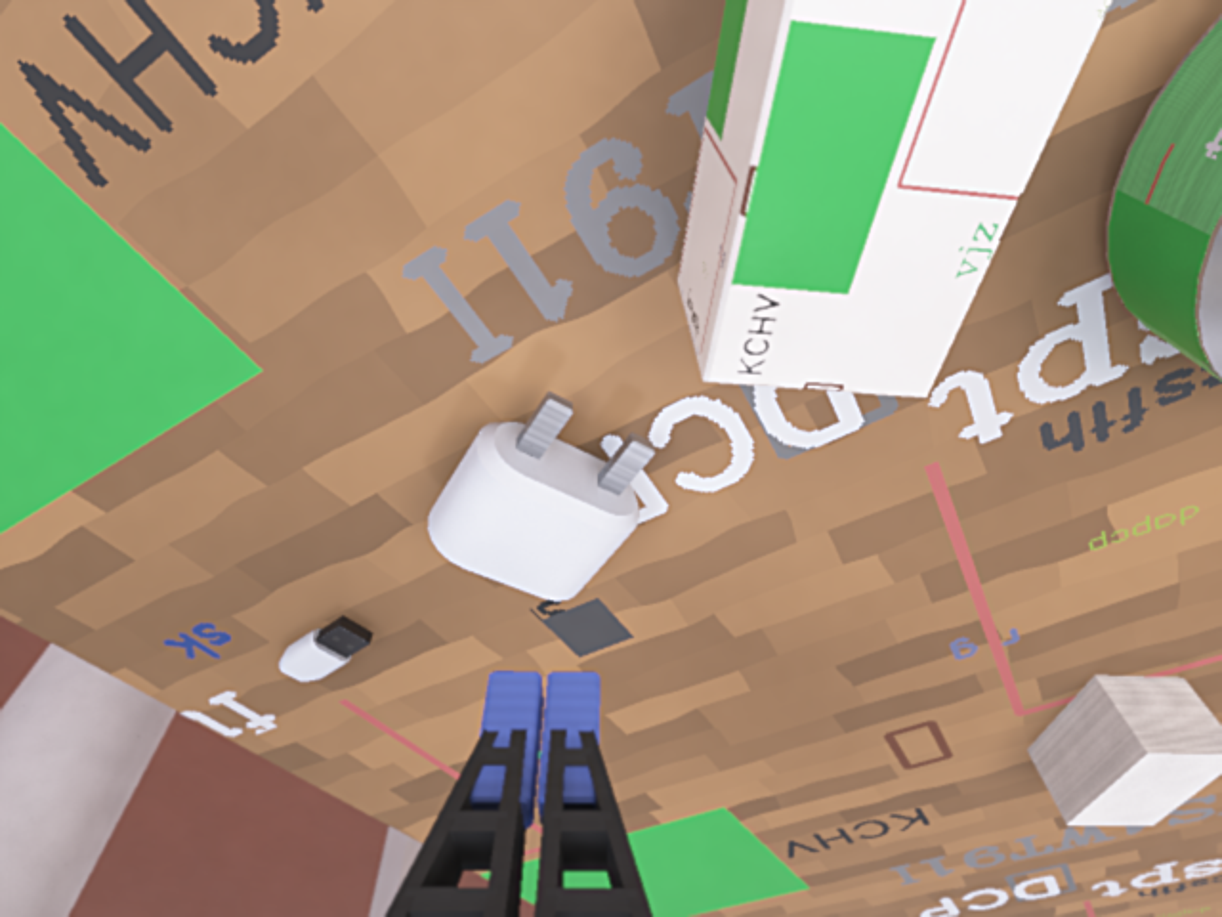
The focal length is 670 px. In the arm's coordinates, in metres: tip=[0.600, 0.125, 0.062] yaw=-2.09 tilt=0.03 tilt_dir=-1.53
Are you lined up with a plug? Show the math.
Plug: pixel (537, 505)
Spot straight below the gripper: (560, 431)
Error right in the image ≈ -0.004 m
Error up in the image ≈ -0.002 m
Image right, in the arm's axes = (cos(yaw), sin(yaw)) = (cos(-2.09), sin(-2.09)) = (-0.496, -0.868)
Image up, in the arm's axes = (-sin(yaw), cos(yaw)) = (0.868, -0.496)
Move = error right · image right + error up · image up = -0.004 · (-0.496, -0.868) + (-0.002) · (0.868, -0.496) = (0.000, 0.004) m
Target = tip + move = (0.600, 0.125) + (0.000, 0.004) = (0.600, 0.129) m
Length of the move = √(0.000² + 0.004²) = 0.004 m
Lined up (within 0.02 m)? 0.004 < 0.02, so yes
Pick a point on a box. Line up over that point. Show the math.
Box: pixel (863, 180)
Spot straight below the gripper: (560, 431)
Error right in the image ≈ 0.046 m
Error up in the image ≈ 0.072 m
Image right, in the arm's axes = (cos(yaw), sin(yaw)) = (cos(-2.09), sin(-2.09)) = (-0.496, -0.868)
Image up, in the arm's axes = (-sin(yaw), cos(yaw)) = (0.868, -0.496)
Move = error right · image right + error up · image up = 0.046 · (-0.496, -0.868) + 0.072 · (0.868, -0.496) = (0.040, -0.076) m
Target = tip + move = (0.600, 0.125) + (0.040, -0.076) = (0.640, 0.049) m
Length of the move = √(0.040² + (-0.076)²) = 0.086 m
Lined up before moving (within 0.02 m)? 0.086 ≥ 0.02, so no
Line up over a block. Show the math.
Block: pixel (1129, 751)
Spot straight below the gripper: (560, 431)
Error right in the image ≈ 0.188 m
Error up in the image ≈ -0.118 m
Image right, in the arm's axes = (cos(yaw), sin(yaw)) = (cos(-2.09), sin(-2.09)) = (-0.496, -0.868)
Image up, in the arm's axes = (-sin(yaw), cos(yaw)) = (0.868, -0.496)
Move = error right · image right + error up · image up = 0.188 · (-0.496, -0.868) + (-0.118) · (0.868, -0.496) = (-0.196, -0.105) m
Target = tip + move = (0.600, 0.125) + (-0.196, -0.105) = (0.404, 0.020) m
Length of the move = √((-0.196)² + (-0.105)²) = 0.222 m
Lined up before moving (within 0.02 m)? 0.222 ≥ 0.02, so no
